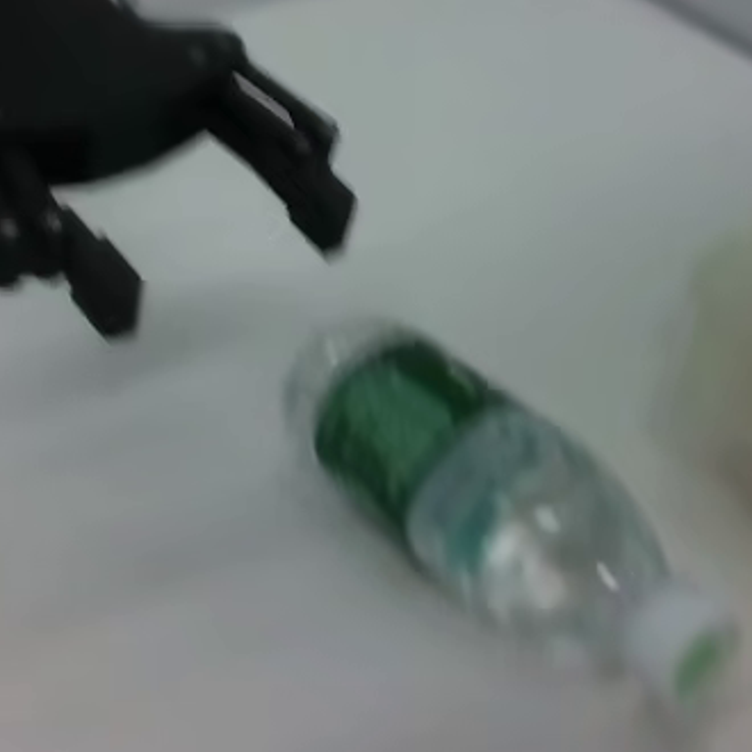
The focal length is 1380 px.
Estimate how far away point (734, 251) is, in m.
0.500
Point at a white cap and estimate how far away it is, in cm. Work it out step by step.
Pixel: (680, 646)
Opposite edges: (642, 681), (719, 604)
Span in the image = sqrt((719 - 642)**2 + (681 - 604)**2) = 109 px
Physical span ~ 3.0 cm
Depth = focal length * physical span / span in the image = 1380 * 3.0 / 109 = 38.0 cm
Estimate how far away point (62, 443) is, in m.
0.519
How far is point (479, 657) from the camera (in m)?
0.418
